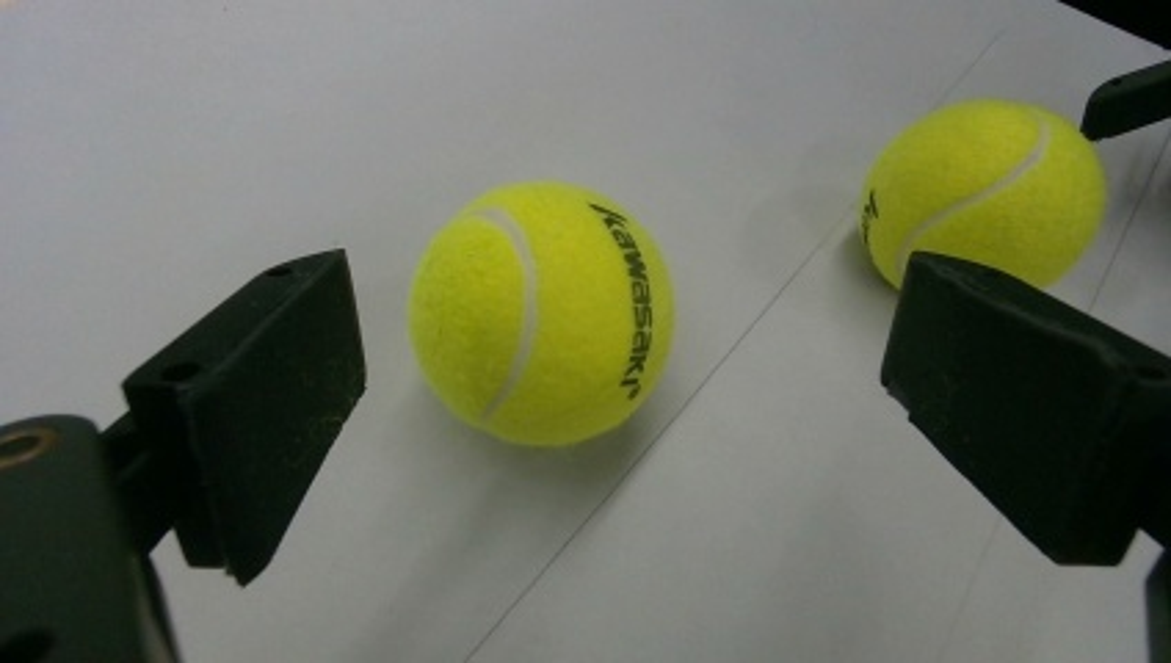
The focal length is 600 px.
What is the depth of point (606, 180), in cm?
22.7
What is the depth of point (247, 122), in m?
0.221
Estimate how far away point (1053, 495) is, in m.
0.068
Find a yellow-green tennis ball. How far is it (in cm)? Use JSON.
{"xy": [542, 302], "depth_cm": 12.6}
